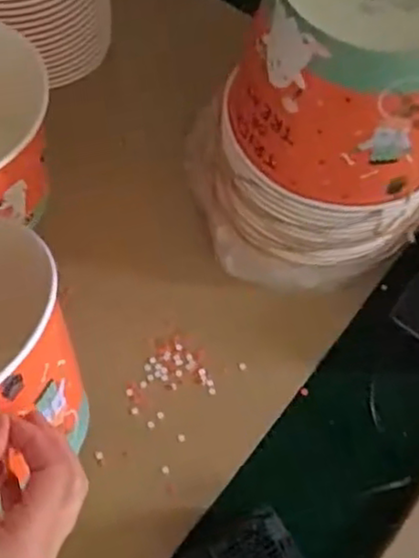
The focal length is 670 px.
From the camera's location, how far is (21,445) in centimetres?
33.7

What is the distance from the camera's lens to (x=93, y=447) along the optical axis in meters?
0.507

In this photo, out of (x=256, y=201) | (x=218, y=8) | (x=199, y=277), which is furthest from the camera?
(x=218, y=8)

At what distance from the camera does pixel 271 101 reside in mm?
425

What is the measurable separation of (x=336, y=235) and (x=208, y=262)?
0.116 metres

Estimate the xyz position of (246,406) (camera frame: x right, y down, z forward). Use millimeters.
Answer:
(27, 97, 528)

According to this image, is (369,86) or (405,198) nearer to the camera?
(369,86)

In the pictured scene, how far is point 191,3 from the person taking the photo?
68.9 centimetres

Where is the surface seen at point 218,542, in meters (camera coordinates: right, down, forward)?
(0.004, 0.172, 0.454)

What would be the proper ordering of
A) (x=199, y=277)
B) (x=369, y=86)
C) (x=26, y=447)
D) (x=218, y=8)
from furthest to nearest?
(x=218, y=8) → (x=199, y=277) → (x=369, y=86) → (x=26, y=447)

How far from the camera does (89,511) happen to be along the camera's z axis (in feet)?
1.610

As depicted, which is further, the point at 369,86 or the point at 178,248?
the point at 178,248

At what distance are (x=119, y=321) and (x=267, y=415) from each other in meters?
0.137

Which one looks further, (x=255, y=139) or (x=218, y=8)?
(x=218, y=8)

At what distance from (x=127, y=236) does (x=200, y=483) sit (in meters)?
0.215

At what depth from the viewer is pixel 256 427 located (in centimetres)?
52.4

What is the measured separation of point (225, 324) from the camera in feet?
1.802

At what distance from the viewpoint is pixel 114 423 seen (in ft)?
1.689

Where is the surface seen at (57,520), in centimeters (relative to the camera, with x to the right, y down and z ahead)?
(-7.3, 11.5, 32.1)

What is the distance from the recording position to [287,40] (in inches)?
15.05

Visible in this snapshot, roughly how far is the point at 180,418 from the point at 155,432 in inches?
0.84

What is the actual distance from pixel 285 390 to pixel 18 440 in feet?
0.823

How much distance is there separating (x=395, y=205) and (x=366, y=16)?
0.147 metres
